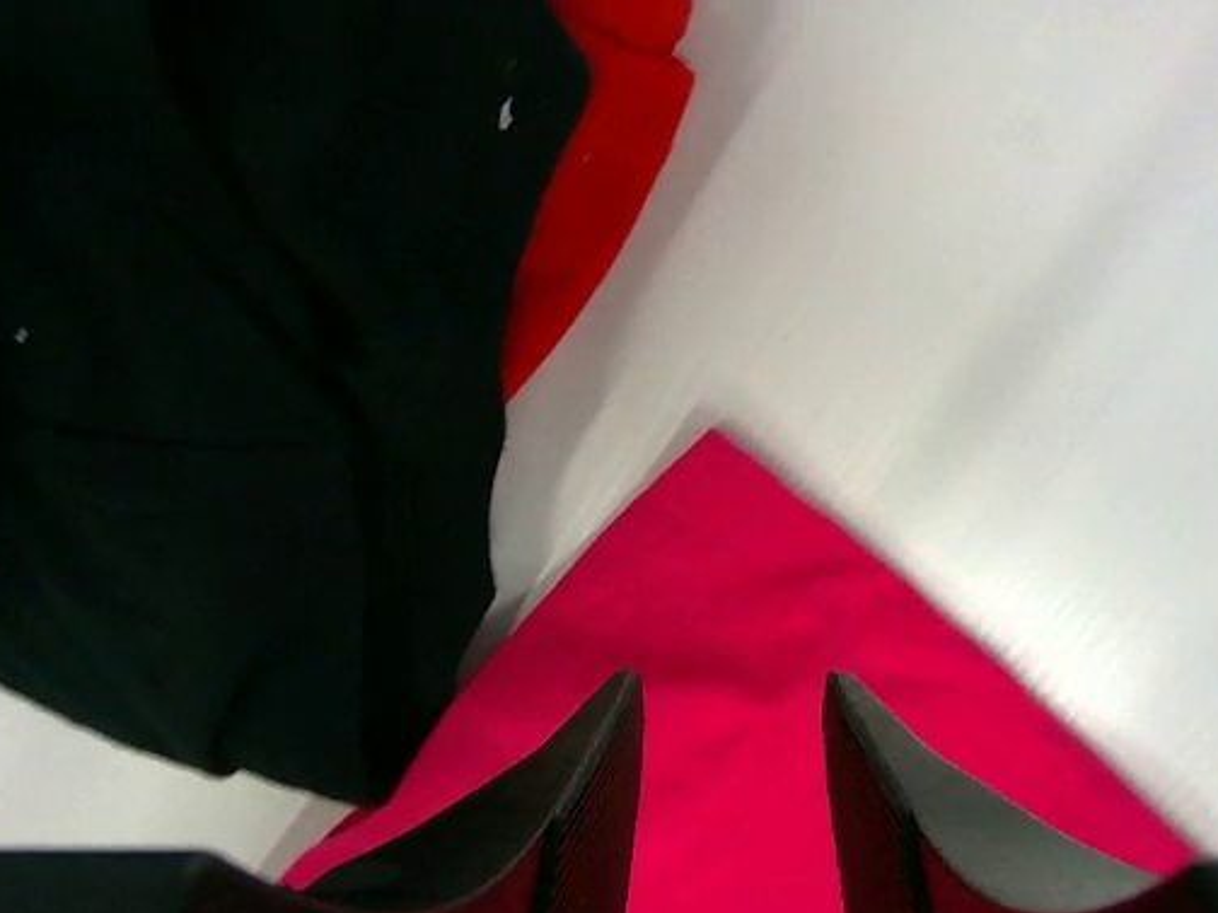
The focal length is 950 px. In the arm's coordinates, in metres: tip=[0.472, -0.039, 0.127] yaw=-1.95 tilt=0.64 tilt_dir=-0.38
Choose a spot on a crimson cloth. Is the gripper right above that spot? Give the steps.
Crimson cloth: at (726, 588)
Where the gripper would land: (734, 556)
Gap right in the image ≈ -0.002 m
Gap up in the image ≈ -0.008 m
Image right, in the arm's axes = (cos(yaw), sin(yaw)) = (cos(-1.95), sin(-1.95)) = (-0.370, -0.929)
Image up, in the arm's axes = (-sin(yaw), cos(yaw)) = (0.929, -0.370)
Move = gap right × image right + gap up × image up = -0.002 × (-0.370, -0.929) + (-0.008) × (0.929, -0.370) = (-0.007, 0.005) m
Target = tip + move = (0.472, -0.039) + (-0.007, 0.005) = (0.465, -0.034) m
Distance to move = √((-0.007)² + 0.005²) = 0.009 m
Lined up (within 0.02 m)? 0.009 < 0.02, so yes
